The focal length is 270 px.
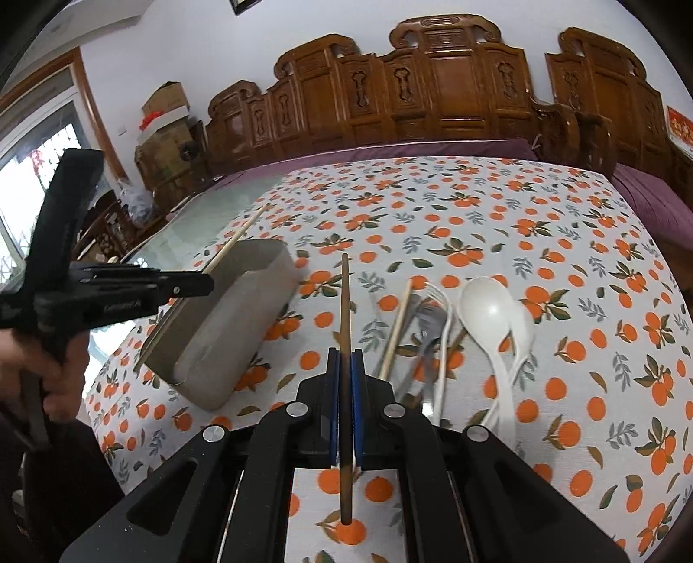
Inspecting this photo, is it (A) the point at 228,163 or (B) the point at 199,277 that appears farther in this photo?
(A) the point at 228,163

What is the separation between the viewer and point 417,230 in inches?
13.57

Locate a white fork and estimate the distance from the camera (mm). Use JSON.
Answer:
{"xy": [443, 358], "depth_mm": 201}

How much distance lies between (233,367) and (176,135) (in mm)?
2142

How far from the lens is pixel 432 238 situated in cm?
32.4

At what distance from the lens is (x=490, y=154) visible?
77.3 centimetres

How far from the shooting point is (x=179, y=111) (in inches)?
56.05

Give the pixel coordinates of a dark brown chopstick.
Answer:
(344, 303)

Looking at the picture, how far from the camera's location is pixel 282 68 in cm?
110.1

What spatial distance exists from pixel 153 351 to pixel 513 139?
130.9cm

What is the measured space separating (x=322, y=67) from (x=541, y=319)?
1.493 m

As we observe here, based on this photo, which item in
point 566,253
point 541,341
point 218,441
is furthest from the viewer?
point 566,253

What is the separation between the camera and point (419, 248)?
1.036 feet

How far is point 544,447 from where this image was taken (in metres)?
0.125

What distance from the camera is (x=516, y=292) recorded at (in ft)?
0.746

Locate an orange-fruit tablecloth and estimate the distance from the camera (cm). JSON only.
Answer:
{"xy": [563, 269], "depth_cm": 22.6}

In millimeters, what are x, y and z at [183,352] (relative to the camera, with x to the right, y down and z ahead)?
(-209, 78, 296)

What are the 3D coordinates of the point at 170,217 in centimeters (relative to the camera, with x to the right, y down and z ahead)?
(-112.9, -48.3, 141.1)

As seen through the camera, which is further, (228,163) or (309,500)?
(228,163)

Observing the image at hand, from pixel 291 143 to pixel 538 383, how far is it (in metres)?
1.615
